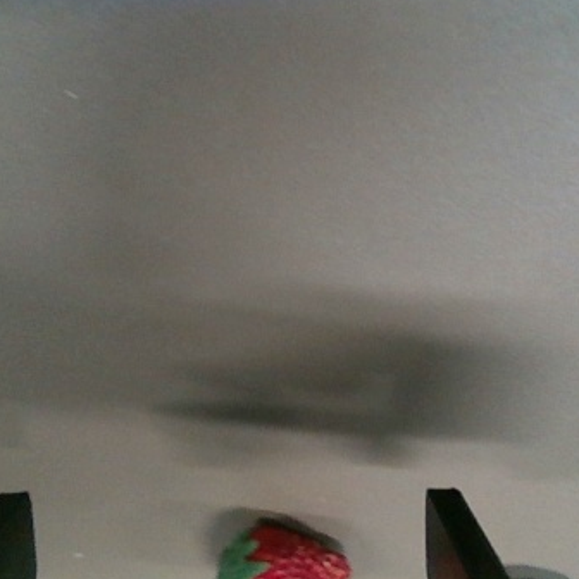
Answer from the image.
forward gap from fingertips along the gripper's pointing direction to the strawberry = 1.4cm
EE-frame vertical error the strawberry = down 2.8cm
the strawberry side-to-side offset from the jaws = right 1.3cm
